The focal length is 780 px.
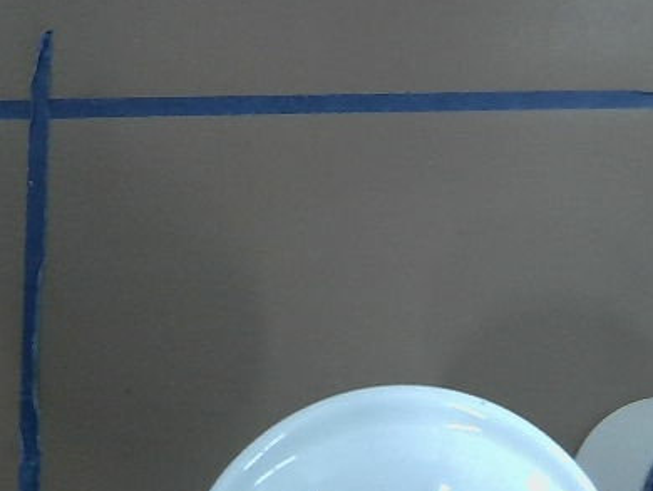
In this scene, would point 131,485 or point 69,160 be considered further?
point 69,160

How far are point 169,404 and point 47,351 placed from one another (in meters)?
0.060

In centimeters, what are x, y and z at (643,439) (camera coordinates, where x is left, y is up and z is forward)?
(-12.6, -7.7, 30.5)

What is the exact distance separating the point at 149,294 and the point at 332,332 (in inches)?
3.37

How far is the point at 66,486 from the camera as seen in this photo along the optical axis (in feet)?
1.143

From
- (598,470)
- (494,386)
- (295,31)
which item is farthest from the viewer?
(295,31)

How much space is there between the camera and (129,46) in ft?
1.249

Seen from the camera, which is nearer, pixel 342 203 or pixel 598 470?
pixel 598 470

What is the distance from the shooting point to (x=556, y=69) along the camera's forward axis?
0.381 m

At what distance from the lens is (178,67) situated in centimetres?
37.9

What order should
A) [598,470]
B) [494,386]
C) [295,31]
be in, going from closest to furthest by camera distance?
[598,470], [494,386], [295,31]

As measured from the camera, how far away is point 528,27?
38.4cm

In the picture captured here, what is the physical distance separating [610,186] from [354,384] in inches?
6.16

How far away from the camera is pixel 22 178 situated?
37.0cm

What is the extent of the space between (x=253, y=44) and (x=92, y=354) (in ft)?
0.542

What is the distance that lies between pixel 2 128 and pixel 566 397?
29.3cm

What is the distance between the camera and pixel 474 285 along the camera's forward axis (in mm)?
365

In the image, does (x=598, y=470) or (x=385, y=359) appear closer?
(x=598, y=470)

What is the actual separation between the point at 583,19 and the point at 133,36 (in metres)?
0.225

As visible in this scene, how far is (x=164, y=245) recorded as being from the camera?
0.366m

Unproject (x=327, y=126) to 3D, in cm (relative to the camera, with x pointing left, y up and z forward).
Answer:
(0.0, 5.8, 37.6)

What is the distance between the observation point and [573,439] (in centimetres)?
35.5

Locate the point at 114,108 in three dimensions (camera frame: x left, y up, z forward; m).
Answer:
(0.101, 0.066, 0.375)
